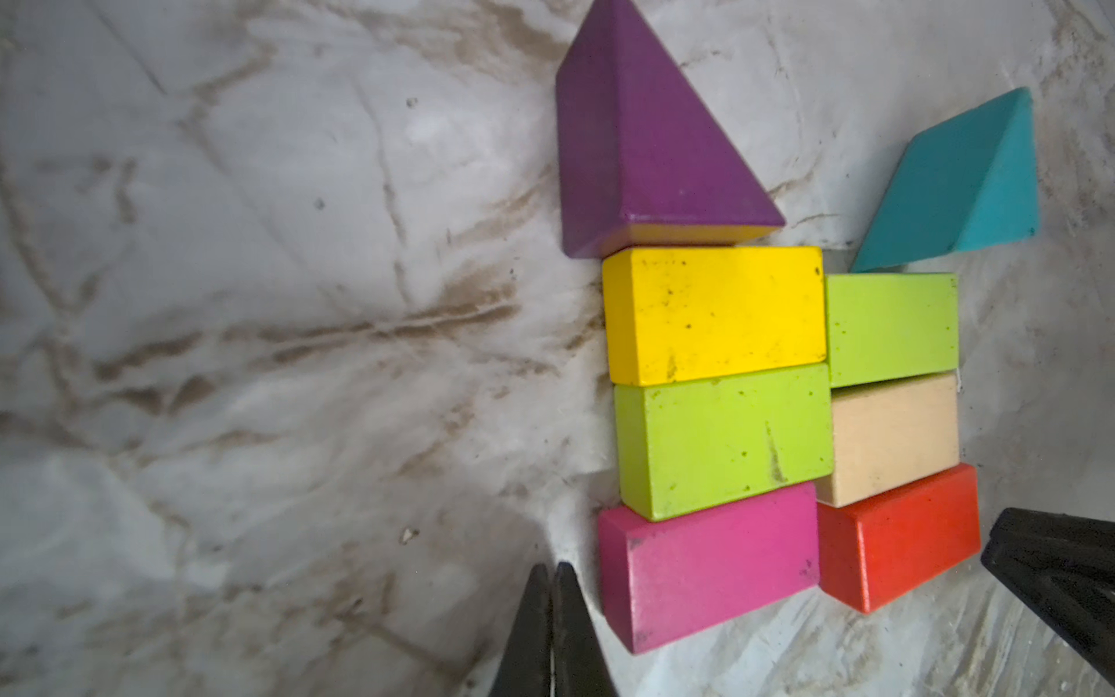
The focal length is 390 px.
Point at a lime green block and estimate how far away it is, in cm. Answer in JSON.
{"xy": [718, 439], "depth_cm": 9.6}
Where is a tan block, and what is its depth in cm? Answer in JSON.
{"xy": [896, 434], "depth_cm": 11.9}
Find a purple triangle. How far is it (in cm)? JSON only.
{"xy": [652, 165], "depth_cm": 7.1}
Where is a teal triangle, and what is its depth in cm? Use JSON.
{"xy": [961, 192], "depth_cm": 11.2}
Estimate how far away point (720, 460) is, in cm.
9.6
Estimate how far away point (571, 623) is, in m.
0.074
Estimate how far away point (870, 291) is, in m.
0.113
